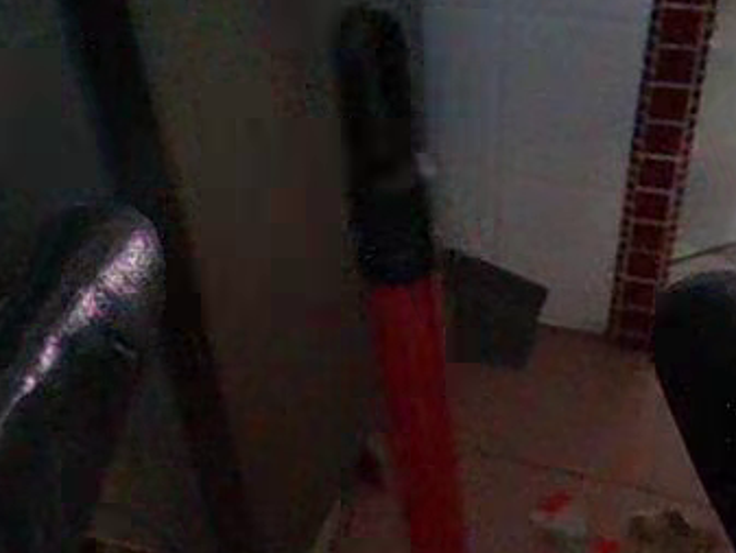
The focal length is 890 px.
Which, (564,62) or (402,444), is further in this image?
(564,62)

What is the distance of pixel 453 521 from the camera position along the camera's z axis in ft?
0.999

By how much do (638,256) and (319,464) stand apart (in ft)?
1.872

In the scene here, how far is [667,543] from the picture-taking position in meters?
1.050

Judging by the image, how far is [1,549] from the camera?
0.209 feet

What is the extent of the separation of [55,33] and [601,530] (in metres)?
0.833

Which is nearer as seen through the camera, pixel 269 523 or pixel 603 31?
pixel 269 523

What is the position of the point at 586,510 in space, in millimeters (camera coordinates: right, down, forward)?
(268, 289, 1098)

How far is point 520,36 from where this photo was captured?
1161 mm

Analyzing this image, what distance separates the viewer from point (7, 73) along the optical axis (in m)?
0.616

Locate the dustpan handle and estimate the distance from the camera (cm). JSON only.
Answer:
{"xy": [411, 427], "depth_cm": 27.4}

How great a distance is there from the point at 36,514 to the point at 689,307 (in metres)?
0.073

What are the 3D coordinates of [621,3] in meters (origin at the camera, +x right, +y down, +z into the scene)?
(0.307, -0.332, 1.096)

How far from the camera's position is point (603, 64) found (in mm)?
1143

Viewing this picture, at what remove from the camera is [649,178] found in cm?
119.6

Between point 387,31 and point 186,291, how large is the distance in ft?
1.670

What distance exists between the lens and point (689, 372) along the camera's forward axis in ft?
0.323

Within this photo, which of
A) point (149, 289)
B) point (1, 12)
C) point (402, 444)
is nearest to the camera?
point (149, 289)
